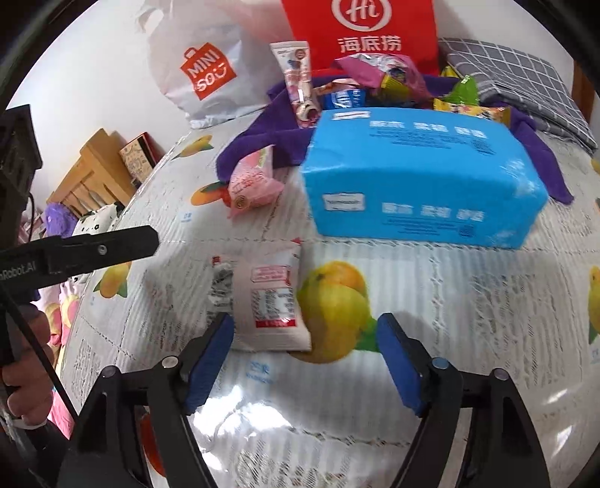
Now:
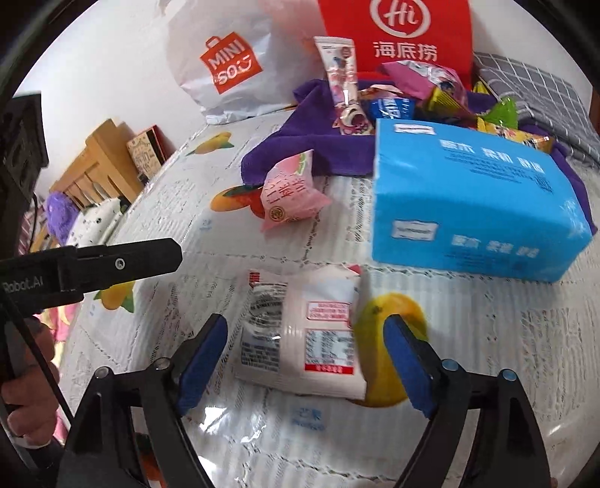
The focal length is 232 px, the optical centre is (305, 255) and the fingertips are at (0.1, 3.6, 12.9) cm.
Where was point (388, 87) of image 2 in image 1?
[348, 80]
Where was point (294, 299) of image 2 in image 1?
[244, 269]
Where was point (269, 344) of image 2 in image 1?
[226, 309]
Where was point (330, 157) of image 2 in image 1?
[289, 150]
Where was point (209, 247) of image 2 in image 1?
[188, 235]
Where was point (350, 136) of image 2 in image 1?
[305, 129]
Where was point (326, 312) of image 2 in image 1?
[267, 275]
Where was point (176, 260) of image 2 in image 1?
[154, 244]
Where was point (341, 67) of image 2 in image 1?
[295, 68]
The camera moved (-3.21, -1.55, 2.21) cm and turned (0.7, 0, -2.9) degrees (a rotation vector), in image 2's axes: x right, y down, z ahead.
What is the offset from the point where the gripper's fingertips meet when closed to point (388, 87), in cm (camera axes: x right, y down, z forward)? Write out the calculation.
In image 1: (348, 80)
Lens distortion: too large to triangulate
Depth by eye ~ 19.0 cm
Right of the camera ~ 9.1 cm
Down from the camera ~ -18.3 cm
Offset = (right, down, depth) - fingertips = (9.1, -18.3, 19.0) - (0.1, 3.6, 12.9) = (9.0, -21.9, 6.1) cm
Between the fingers? no
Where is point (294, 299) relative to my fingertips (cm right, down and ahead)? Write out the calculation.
In image 1: (244, 269)
Lens distortion: small
Corrected for the turn = (244, 269) rotated by (-0.7, 0, 2.9) degrees = (243, 269)
Shift in x = 243 - 294 = -51 px
Pixels from centre = 243 - 305 = -62 px
Depth = (focal length * move right - pixels from centre * move ahead) / shift = (232 * (-3.21) - (-62) * 2.21) / (-51) = (-744.72 - (-137.02)) / (-51) = -607.7 / (-51) = 11.9 cm
Right of the camera = (x - centre x) * depth / focal length = (294 - 305) * 11.9 / 232 = -0.6 cm
Down from the camera = (y - centre y) * depth / focal length = (299 - 255) * 11.9 / 232 = 2.3 cm
Offset = (right, down, depth) - fingertips = (-0.6, 2.3, 11.9) - (0.1, 3.6, 12.9) = (-0.7, -1.3, -1.0) cm
Between the fingers? maybe
